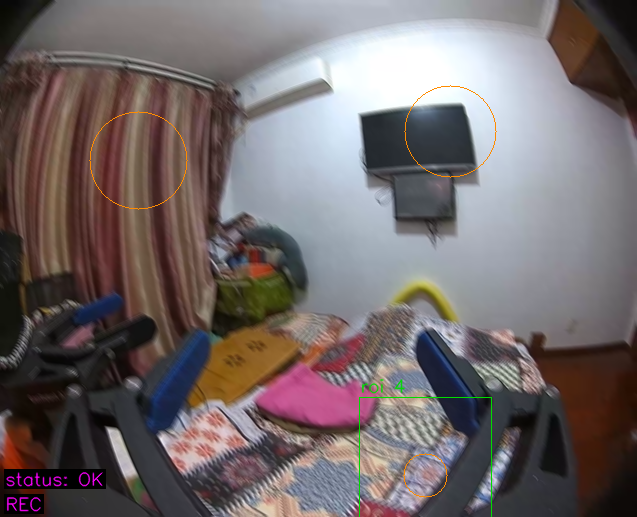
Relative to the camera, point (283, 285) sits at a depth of 6.3 ft.
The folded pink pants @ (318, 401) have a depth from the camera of 1.6 ft.
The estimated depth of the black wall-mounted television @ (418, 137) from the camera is 4.2 ft.
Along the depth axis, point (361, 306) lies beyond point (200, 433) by 4.5 ft.
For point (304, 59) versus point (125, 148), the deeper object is point (304, 59).
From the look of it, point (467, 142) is 3.7 ft from the camera.
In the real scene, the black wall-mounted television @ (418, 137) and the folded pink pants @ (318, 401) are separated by 4.9 ft, point to point.
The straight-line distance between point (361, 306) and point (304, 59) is 6.9 ft.
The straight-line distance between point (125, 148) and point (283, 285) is 5.3 ft.
